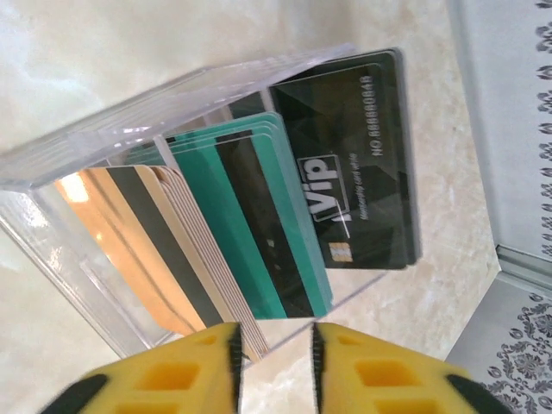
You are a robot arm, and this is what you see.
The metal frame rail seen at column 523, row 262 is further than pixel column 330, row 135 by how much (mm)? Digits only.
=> 347
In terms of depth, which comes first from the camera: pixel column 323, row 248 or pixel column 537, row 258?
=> pixel column 323, row 248
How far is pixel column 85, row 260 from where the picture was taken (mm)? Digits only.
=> 137
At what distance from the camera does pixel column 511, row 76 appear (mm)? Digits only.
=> 284
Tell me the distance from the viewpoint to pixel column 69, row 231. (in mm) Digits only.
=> 130
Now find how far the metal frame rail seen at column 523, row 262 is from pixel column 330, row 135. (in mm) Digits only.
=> 484
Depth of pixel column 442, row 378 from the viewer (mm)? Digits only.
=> 62
